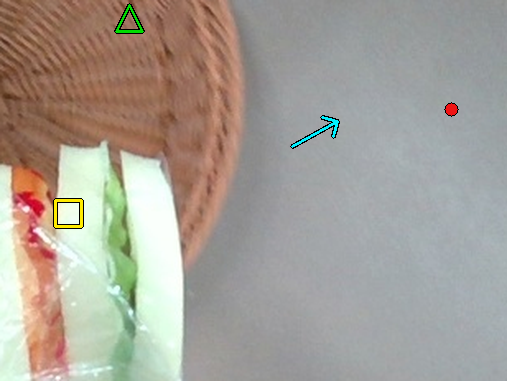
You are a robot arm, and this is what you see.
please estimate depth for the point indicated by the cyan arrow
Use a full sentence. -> The distance from the camera to the point indicated by the cyan arrow comes out to 38.3 cm.
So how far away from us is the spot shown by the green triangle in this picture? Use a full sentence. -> The spot shown by the green triangle lies at roughly 35.7 cm from the camera.
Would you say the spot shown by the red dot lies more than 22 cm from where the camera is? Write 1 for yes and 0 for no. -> 1
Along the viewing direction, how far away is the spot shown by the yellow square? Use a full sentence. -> In camera coordinates, the spot shown by the yellow square has a depth of 13.9 cm.
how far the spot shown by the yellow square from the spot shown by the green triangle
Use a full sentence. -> Going straight from the spot shown by the yellow square to the spot shown by the green triangle covers 24.1 cm.
